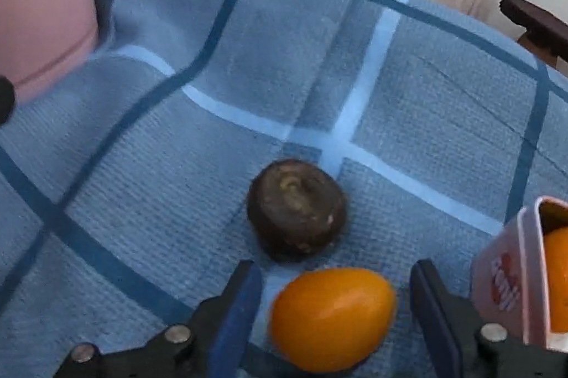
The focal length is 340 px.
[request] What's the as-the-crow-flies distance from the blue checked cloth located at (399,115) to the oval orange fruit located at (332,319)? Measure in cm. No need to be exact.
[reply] Approximately 12 cm
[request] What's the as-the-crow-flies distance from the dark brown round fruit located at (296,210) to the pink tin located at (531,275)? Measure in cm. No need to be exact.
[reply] Approximately 9 cm
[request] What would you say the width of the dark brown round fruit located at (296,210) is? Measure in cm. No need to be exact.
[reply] Approximately 4 cm
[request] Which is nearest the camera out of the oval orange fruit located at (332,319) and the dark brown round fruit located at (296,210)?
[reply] The oval orange fruit
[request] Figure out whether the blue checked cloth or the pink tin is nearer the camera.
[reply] The pink tin
